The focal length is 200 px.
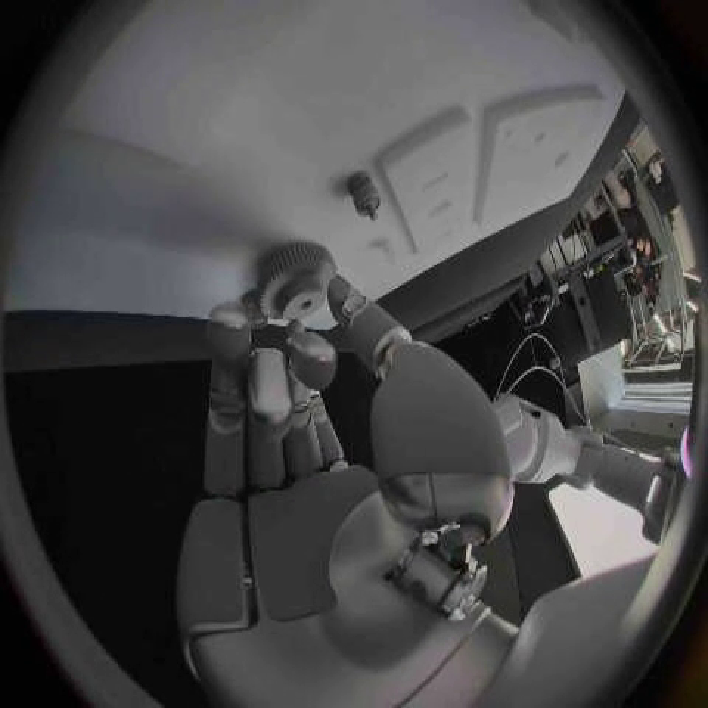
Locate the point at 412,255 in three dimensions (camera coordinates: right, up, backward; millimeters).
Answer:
(64, 78, -185)

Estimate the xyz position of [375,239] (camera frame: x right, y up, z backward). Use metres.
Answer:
(0.021, 0.070, -0.144)

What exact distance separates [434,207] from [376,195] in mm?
55

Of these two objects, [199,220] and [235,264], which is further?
[235,264]

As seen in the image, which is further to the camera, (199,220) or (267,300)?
(267,300)

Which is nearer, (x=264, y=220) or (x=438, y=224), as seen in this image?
(x=264, y=220)

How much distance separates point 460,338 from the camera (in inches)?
87.46

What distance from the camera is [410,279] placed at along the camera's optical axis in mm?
255

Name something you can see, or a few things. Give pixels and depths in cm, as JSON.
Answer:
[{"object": "small grey gear", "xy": [294, 285], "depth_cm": 12.8}, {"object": "short peg", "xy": [362, 191], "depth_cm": 8.6}]

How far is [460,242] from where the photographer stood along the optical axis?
18.4 cm

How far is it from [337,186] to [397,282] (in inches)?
6.37

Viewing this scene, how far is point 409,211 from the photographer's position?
114mm

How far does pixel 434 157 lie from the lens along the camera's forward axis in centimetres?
7.8

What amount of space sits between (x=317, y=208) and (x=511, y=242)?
302 millimetres

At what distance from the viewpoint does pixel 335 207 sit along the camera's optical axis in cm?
10.3

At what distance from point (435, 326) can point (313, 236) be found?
0.899 metres

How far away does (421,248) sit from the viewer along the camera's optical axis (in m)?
0.162

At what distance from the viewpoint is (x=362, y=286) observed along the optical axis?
0.708 ft
